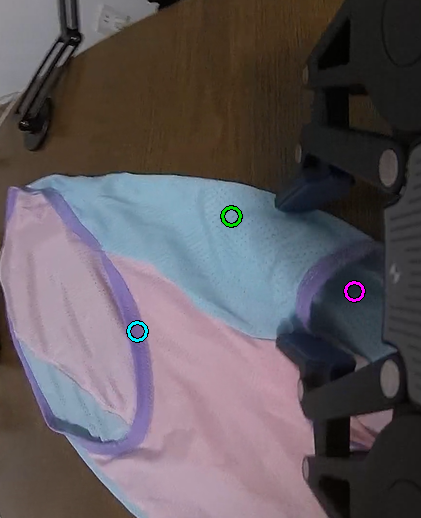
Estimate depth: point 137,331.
Roughly 222 millimeters.

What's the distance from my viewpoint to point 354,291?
Roughly 124 millimeters.

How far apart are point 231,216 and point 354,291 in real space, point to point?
Roughly 65 millimeters.

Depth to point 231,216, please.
Roughly 162 millimeters.

